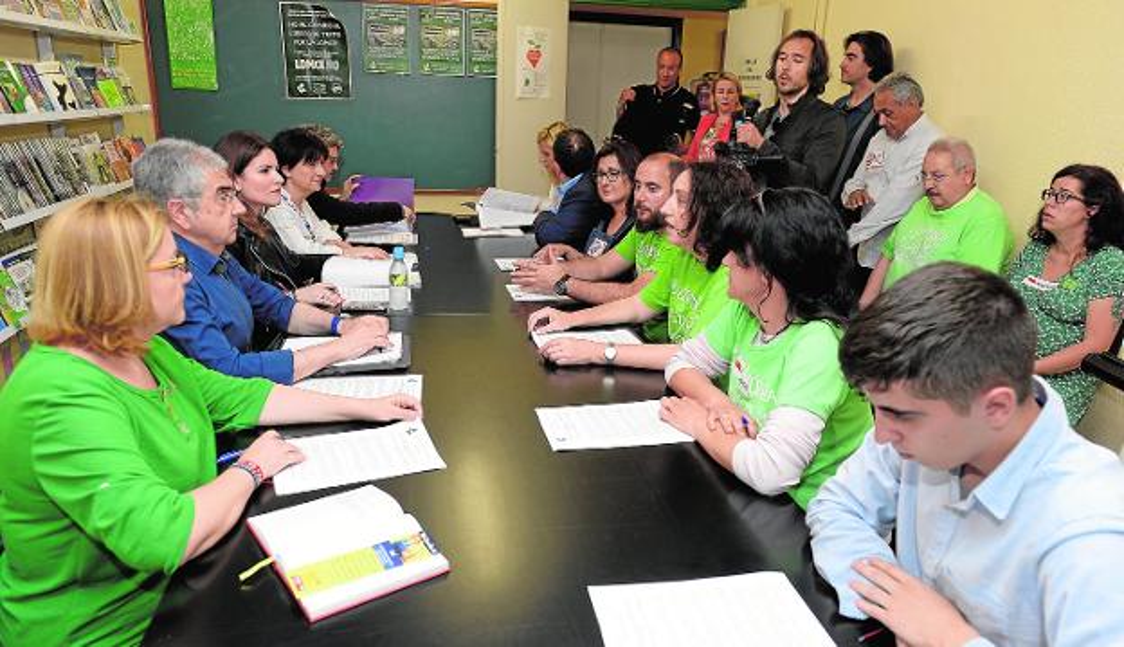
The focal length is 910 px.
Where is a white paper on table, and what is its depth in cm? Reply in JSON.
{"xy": [359, 456], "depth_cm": 165.9}
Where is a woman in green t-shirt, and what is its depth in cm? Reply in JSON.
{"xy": [775, 352], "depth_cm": 171.4}
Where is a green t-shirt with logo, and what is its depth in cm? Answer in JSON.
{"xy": [793, 384], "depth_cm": 162.0}
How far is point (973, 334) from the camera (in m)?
1.13
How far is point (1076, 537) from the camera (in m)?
1.10
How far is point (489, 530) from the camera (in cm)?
144.9
